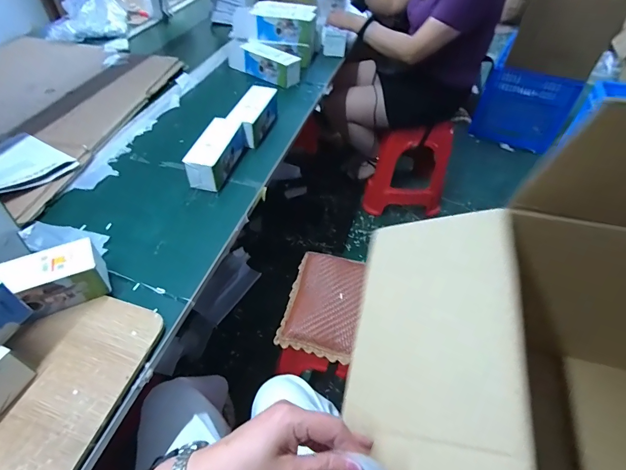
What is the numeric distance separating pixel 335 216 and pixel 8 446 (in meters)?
1.520

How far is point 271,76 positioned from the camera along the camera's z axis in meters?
1.122

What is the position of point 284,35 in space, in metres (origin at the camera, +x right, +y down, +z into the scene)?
(-0.096, -0.644, 1.174)

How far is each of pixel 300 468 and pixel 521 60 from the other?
2436 mm

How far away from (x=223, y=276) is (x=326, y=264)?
66.5 centimetres

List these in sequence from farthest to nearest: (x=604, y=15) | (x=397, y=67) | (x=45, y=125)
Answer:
(x=604, y=15)
(x=397, y=67)
(x=45, y=125)

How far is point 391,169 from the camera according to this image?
5.412ft

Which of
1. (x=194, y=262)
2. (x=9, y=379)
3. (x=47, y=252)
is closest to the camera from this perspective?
(x=9, y=379)

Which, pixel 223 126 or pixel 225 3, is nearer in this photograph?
pixel 223 126

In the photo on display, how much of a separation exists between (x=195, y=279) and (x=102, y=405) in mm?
235

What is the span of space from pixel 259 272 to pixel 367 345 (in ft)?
3.762

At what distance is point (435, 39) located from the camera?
1.195 metres

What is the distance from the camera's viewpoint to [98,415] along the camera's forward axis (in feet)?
1.421

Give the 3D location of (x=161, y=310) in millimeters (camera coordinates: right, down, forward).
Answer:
(-254, 127, 565)

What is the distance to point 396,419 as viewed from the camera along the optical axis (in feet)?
1.228

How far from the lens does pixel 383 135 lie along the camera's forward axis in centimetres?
150.7

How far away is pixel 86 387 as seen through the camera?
18.01 inches

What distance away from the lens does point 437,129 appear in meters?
1.549

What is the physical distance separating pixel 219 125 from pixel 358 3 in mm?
1011

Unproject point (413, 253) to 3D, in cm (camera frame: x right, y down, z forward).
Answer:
(12.9, 2.5, 47.5)

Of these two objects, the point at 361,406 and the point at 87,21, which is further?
the point at 87,21

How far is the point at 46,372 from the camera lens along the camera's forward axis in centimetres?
46.6

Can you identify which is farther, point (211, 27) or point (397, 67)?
point (211, 27)
